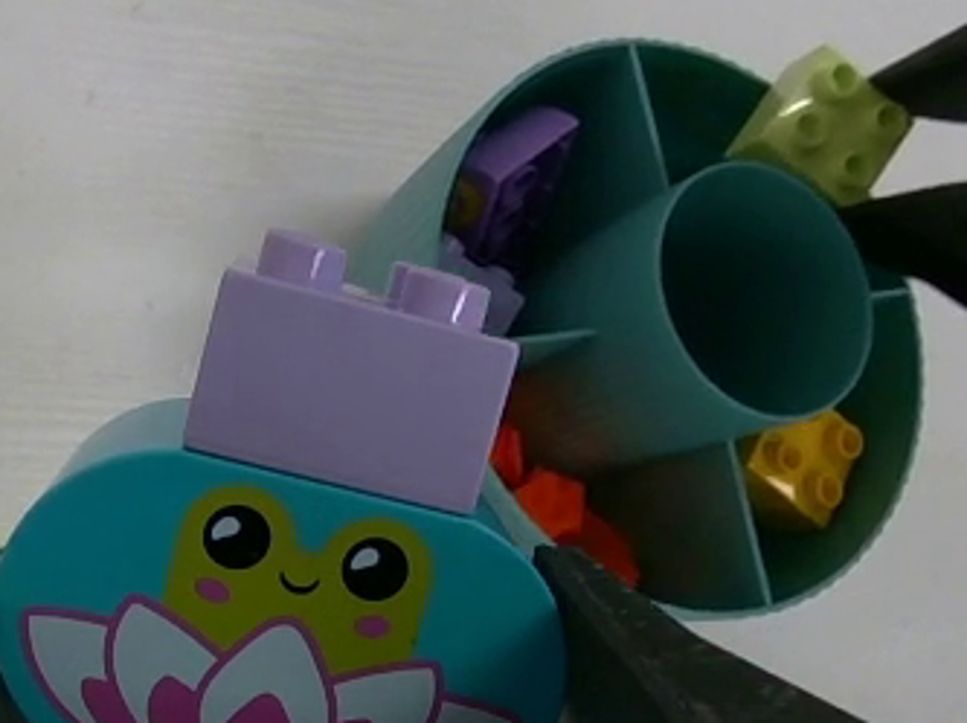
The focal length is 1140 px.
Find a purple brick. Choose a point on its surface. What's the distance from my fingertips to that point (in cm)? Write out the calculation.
Where the fingertips would meet: pixel (289, 570), depth ≈ 14.9 cm
Purple brick: pixel (335, 384), depth ≈ 11.6 cm
Ahead = object depth - fingertip depth = 11.6 - 14.9 = -3.3 cm
Right of the fingertips ≈ 0.6 cm
Down from the fingertips ≈ -2.2 cm
Straight-line distance = √(ahead² + right² + down²) = √((-3.3)² + 0.6² + (-2.2)²) = 4.0 cm
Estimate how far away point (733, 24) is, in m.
0.43
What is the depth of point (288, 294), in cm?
11.3
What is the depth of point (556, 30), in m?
0.40
